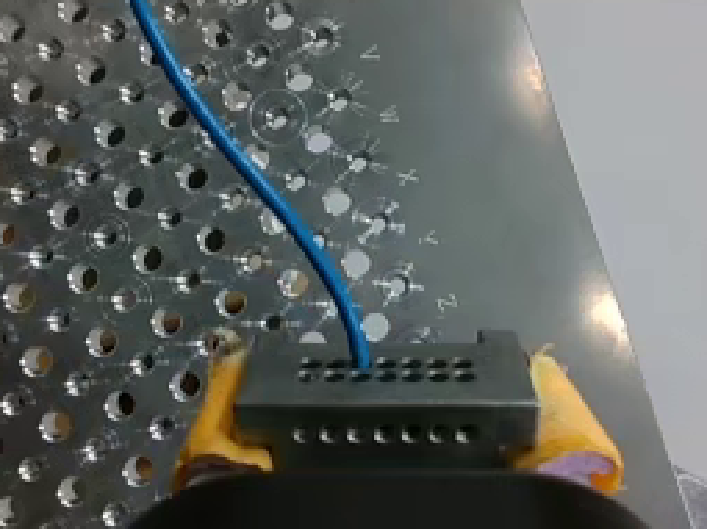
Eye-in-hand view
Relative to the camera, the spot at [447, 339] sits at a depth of 251 mm.
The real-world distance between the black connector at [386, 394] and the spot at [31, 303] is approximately 178 mm.
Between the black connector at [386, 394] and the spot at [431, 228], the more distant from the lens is the spot at [431, 228].
